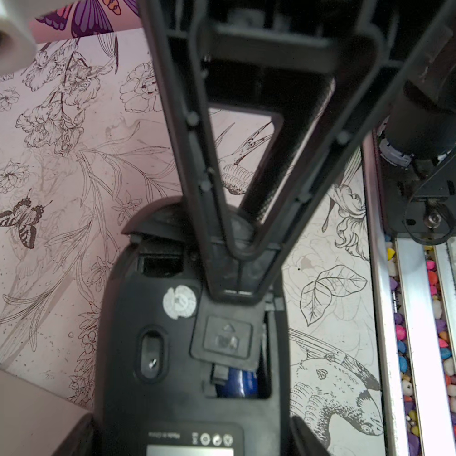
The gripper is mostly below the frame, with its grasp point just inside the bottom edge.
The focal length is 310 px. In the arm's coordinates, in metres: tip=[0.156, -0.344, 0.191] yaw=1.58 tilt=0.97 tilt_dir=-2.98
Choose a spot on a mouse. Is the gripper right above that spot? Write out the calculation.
Mouse: at (176, 398)
Where the gripper would land: (193, 432)
Gap right in the picture ~ 0.000 m
Gap up in the picture ~ 0.007 m
Picture right, in the arm's axes = (cos(yaw), sin(yaw)) = (cos(1.58), sin(1.58)) = (-0.009, 1.000)
Picture up, in the arm's axes = (-sin(yaw), cos(yaw)) = (-1.000, -0.009)
Move = gap right * picture right + gap up * picture up = 0.000 * (-0.009, 1.000) + 0.007 * (-1.000, -0.009) = (-0.007, 0.000) m
New position = tip + move = (0.156, -0.344) + (-0.007, 0.000) = (0.149, -0.344) m
Distance to move = sqrt((-0.007)**2 + 0.000**2) = 0.007 m
Lined up (within 0.02 m)? 0.007 < 0.02, so yes
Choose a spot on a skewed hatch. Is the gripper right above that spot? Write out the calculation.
Skewed hatch: at (225, 337)
Where the gripper would land: (193, 432)
Gap right in the picture ~ 0.014 m
Gap up in the picture ~ 0.022 m
Picture right, in the arm's axes = (cos(yaw), sin(yaw)) = (cos(1.58), sin(1.58)) = (-0.009, 1.000)
Picture up, in the arm's axes = (-sin(yaw), cos(yaw)) = (-1.000, -0.009)
Move = gap right * picture right + gap up * picture up = 0.014 * (-0.009, 1.000) + 0.022 * (-1.000, -0.009) = (-0.022, 0.014) m
New position = tip + move = (0.156, -0.344) + (-0.022, 0.014) = (0.134, -0.330) m
Distance to move = sqrt((-0.022)**2 + 0.014**2) = 0.026 m
Lined up (within 0.02 m)? 0.026 >= 0.02, so no
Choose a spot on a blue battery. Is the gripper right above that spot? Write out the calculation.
Blue battery: at (237, 385)
Where the gripper would land: (193, 432)
Gap right in the picture ~ 0.016 m
Gap up in the picture ~ 0.010 m
Picture right, in the arm's axes = (cos(yaw), sin(yaw)) = (cos(1.58), sin(1.58)) = (-0.009, 1.000)
Picture up, in the arm's axes = (-sin(yaw), cos(yaw)) = (-1.000, -0.009)
Move = gap right * picture right + gap up * picture up = 0.016 * (-0.009, 1.000) + 0.010 * (-1.000, -0.009) = (-0.010, 0.016) m
New position = tip + move = (0.156, -0.344) + (-0.010, 0.016) = (0.146, -0.328) m
Distance to move = sqrt((-0.010)**2 + 0.016**2) = 0.019 m
Lined up (within 0.02 m)? 0.019 < 0.02, so yes
